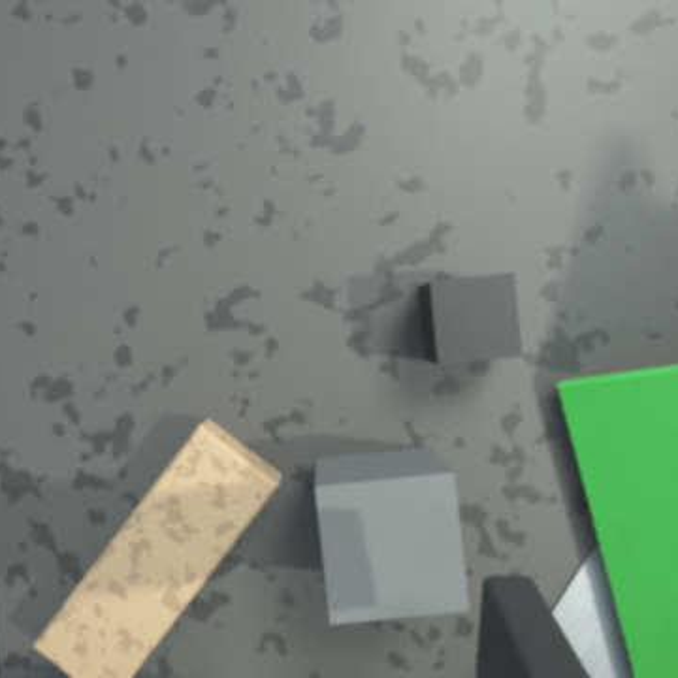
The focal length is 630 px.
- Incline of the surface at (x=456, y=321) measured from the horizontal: 0°
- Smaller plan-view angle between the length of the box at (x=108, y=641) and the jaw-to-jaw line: 53°
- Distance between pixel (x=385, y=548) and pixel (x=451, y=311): 4.9 centimetres
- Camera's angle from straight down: 1°
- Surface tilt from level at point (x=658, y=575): 43°
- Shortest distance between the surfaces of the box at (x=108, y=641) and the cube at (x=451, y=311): 4.3 centimetres
